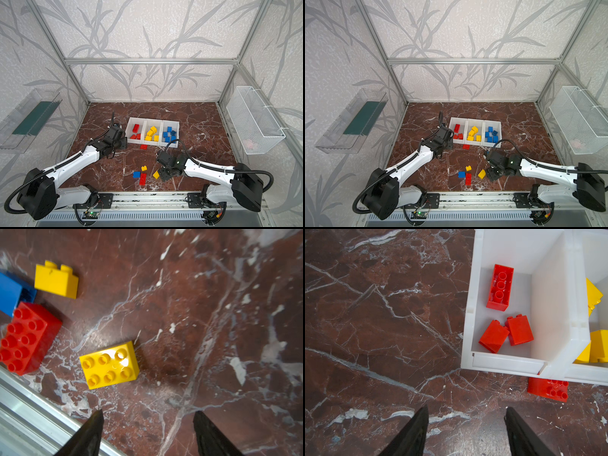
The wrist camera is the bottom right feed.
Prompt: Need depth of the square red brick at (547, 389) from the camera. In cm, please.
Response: 17.2 centimetres.

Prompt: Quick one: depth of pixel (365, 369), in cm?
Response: 20.6 centimetres.

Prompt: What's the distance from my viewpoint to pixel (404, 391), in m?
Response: 0.198 metres.

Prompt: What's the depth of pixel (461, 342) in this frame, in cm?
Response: 20.8 centimetres.

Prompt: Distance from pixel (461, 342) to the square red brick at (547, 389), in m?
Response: 0.140 metres.

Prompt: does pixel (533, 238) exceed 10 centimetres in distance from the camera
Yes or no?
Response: Yes.

